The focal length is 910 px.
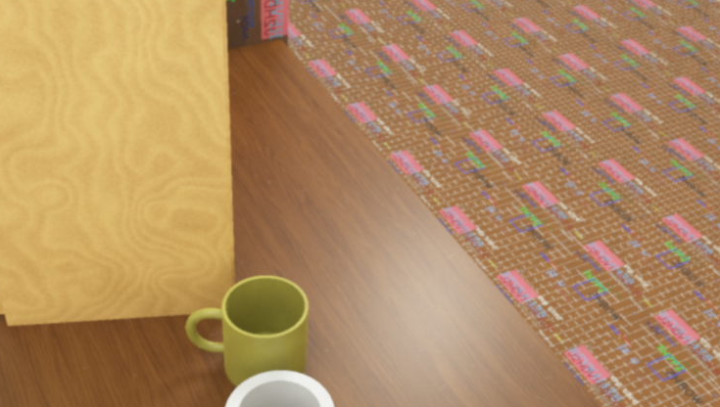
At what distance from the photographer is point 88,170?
834 millimetres

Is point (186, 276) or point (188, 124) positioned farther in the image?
point (186, 276)

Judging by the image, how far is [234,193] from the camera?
3.718 ft

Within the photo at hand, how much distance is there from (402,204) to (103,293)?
1.265ft

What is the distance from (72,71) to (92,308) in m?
0.285

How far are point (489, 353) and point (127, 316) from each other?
1.256 feet

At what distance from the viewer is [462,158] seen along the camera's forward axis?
109.37 inches

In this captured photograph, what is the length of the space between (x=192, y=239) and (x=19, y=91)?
22.2 cm

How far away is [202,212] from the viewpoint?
0.885 meters

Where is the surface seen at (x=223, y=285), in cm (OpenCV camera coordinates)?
(-14.2, 8.6, 95.2)

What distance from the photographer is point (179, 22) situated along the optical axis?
75.3 cm

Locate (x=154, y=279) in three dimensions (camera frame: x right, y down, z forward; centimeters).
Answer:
(-21.0, 7.8, 93.2)

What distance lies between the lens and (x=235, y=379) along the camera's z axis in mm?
895

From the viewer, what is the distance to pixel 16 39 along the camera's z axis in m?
0.741

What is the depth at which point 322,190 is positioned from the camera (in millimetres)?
1149

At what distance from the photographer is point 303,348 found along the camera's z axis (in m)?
0.890

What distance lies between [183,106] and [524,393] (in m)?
0.441

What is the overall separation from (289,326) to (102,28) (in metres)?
0.358

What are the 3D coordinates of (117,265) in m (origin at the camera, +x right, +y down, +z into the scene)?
(-0.243, 0.062, 0.913)
